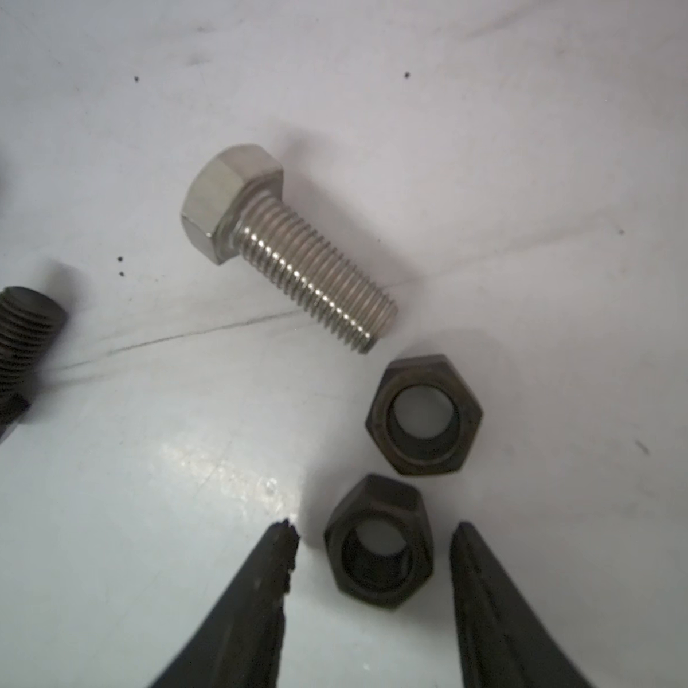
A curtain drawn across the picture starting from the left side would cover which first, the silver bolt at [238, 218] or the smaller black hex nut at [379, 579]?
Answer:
the silver bolt
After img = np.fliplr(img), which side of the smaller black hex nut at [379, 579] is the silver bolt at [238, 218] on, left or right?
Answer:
right
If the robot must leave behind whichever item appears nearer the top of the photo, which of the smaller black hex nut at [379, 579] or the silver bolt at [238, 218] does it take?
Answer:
the smaller black hex nut
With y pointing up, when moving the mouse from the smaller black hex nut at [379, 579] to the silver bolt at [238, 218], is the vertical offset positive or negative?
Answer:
positive
